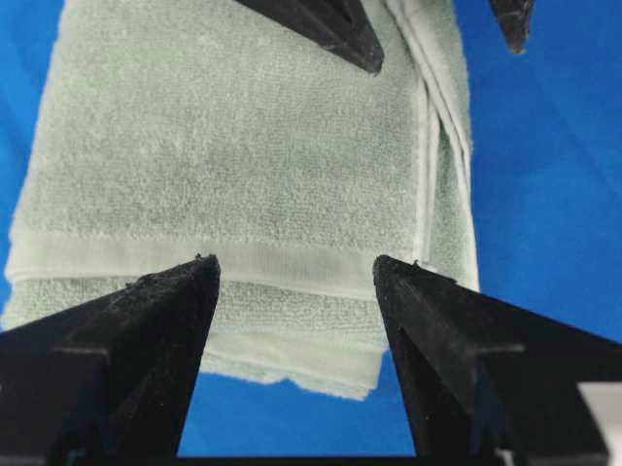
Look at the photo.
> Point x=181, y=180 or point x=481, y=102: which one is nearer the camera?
point x=181, y=180
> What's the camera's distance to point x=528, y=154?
0.340 m
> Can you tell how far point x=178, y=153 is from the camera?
0.291 m
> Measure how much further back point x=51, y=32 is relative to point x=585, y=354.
0.263 m
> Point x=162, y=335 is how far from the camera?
0.109 m
